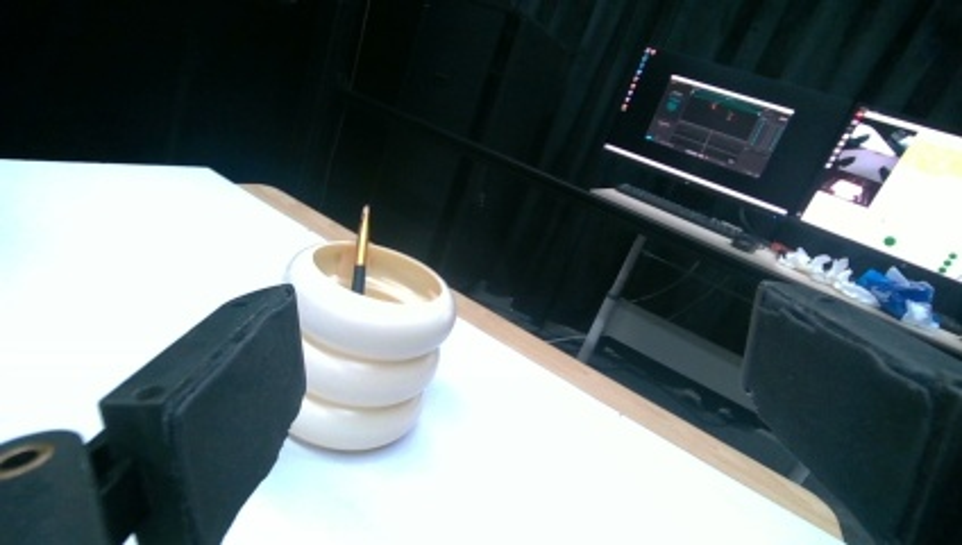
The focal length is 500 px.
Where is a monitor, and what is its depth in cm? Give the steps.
Pixel: (885, 198)
Endpoints: (880, 250), (920, 124)
Size in pixels = √((920 − 880)² + (250 − 124)²) = 132 px
Physical size ≈ 34.2 cm
Distance from the camera = focal length × physical size ÷ size in pixels = 500 × 34.2 ÷ 132 = 129.5 cm
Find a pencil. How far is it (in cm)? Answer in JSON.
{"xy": [361, 266], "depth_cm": 31.3}
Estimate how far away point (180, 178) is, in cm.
58.8
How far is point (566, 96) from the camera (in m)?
2.060
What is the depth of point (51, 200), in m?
0.436
